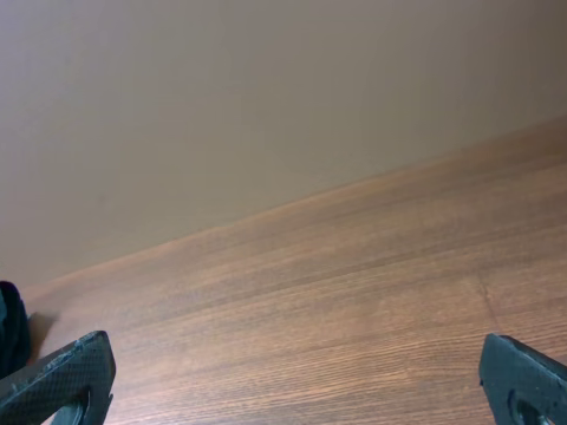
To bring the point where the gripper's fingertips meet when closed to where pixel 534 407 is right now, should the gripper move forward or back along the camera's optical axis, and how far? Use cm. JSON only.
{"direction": "back", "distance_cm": 2.1}

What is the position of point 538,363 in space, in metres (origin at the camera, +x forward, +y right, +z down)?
(0.072, 0.050, 0.030)

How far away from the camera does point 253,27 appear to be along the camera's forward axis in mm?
519

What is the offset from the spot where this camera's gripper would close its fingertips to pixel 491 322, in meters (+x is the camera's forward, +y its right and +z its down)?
(0.201, 0.162, 0.054)

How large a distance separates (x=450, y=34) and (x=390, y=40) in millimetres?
80

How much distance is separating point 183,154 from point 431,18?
41.4 centimetres

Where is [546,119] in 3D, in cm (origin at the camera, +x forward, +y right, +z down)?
(53.9, 38.8, -13.7)

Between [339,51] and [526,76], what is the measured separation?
0.264m

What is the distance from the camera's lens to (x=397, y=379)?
288 millimetres

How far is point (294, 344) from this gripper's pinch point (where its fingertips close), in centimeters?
28.7

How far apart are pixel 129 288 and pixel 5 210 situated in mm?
311

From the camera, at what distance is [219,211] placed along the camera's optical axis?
67.8 centimetres

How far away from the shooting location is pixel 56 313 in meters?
0.644

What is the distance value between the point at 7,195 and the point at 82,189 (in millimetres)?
144

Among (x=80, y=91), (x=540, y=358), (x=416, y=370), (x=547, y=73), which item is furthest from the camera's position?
(x=80, y=91)

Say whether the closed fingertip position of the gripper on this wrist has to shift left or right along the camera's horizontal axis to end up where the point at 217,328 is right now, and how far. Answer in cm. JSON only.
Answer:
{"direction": "left", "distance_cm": 7.8}

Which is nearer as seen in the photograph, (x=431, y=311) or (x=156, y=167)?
(x=431, y=311)

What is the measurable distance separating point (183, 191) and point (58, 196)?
229 mm

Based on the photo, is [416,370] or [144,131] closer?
[416,370]

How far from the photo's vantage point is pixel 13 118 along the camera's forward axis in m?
0.627

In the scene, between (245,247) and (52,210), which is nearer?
(245,247)

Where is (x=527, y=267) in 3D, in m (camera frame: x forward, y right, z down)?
(0.327, 0.218, 0.049)

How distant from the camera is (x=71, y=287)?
721 mm

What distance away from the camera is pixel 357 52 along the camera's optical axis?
1.707 ft

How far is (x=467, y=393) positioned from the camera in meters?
0.256

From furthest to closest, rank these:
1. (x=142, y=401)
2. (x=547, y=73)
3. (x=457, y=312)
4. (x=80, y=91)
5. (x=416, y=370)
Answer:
(x=80, y=91) → (x=547, y=73) → (x=142, y=401) → (x=457, y=312) → (x=416, y=370)

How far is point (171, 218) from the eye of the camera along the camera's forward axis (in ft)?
2.281
